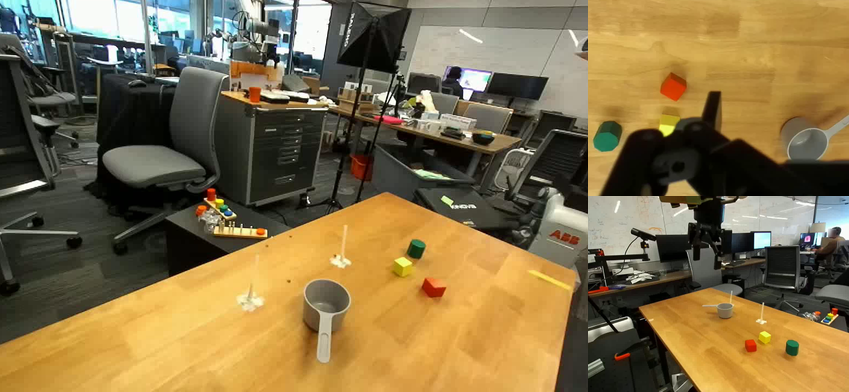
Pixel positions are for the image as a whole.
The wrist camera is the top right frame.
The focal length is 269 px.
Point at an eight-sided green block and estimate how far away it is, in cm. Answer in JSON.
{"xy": [607, 136], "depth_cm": 44.3}
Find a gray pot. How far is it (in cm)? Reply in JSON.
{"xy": [794, 129], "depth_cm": 53.1}
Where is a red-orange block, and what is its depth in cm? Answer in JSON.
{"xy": [673, 87], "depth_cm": 44.9}
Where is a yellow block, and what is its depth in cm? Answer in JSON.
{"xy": [667, 122], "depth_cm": 47.6}
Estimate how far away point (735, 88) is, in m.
0.51
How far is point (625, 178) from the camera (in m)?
0.09
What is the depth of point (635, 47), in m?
0.44
